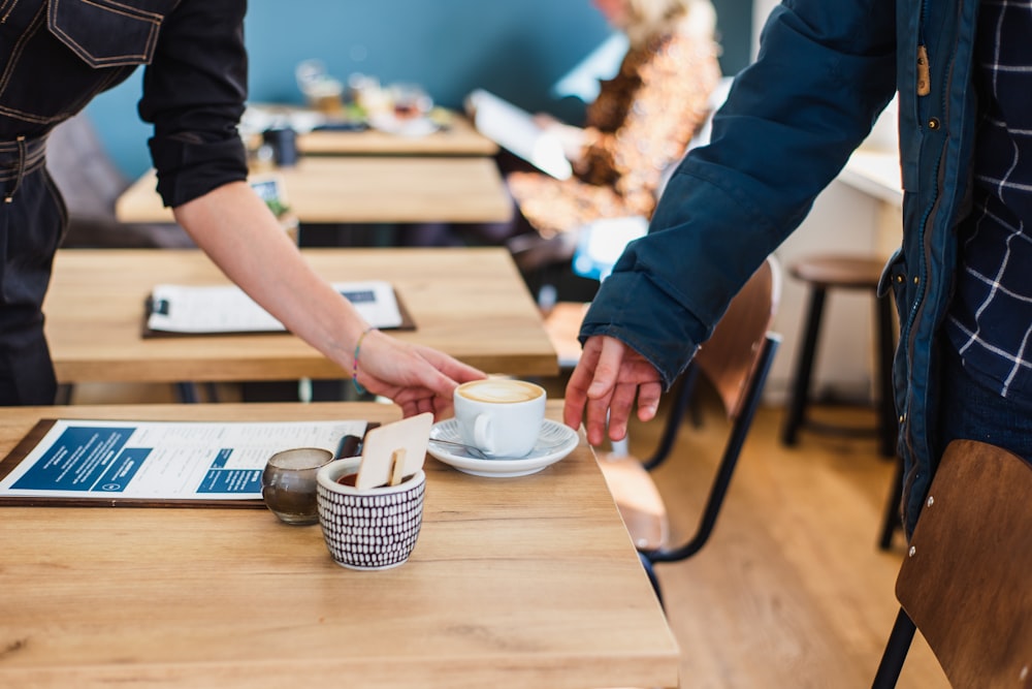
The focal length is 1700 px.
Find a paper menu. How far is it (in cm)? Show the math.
Location: (248, 311)
Endpoints: (147, 315), (398, 305)
Apparent size = √((398 − 147)² + (315 − 305)²) = 251 px
Real size ≈ 31.8 cm
Distance = focal length × real size ÷ apparent size = 1700 × 31.8 ÷ 251 = 215.4 cm
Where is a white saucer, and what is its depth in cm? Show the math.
Location: (503, 466)
Endpoints: (427, 451), (576, 445)
Apparent size = √((576 − 427)² + (451 − 445)²) = 149 px
Real size ≈ 13.7 cm
Distance = focal length × real size ÷ apparent size = 1700 × 13.7 ÷ 149 = 156.3 cm
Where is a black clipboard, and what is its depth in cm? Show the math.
Location: (173, 334)
Endpoints: (140, 327), (415, 321)
Apparent size = √((415 − 140)² + (327 − 321)²) = 275 px
Real size ≈ 34.2 cm
Distance = focal length × real size ÷ apparent size = 1700 × 34.2 ÷ 275 = 211.4 cm
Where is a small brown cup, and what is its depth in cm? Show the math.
Location: (293, 483)
Endpoints: (284, 522), (302, 447)
Apparent size = √((302 − 284)² + (522 − 447)²) = 77 px
Real size ≈ 6.5 cm
Distance = focal length × real size ÷ apparent size = 1700 × 6.5 ÷ 77 = 143.5 cm
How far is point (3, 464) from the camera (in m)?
1.572
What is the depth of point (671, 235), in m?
1.742
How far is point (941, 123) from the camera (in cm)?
151.2
